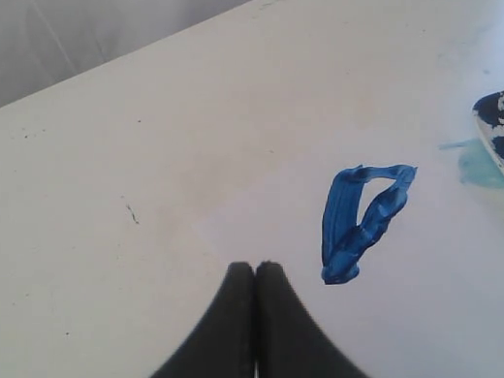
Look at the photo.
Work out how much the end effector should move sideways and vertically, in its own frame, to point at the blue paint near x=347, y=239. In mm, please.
right by 80 mm, down by 119 mm

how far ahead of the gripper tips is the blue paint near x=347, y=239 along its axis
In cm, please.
24.5 cm

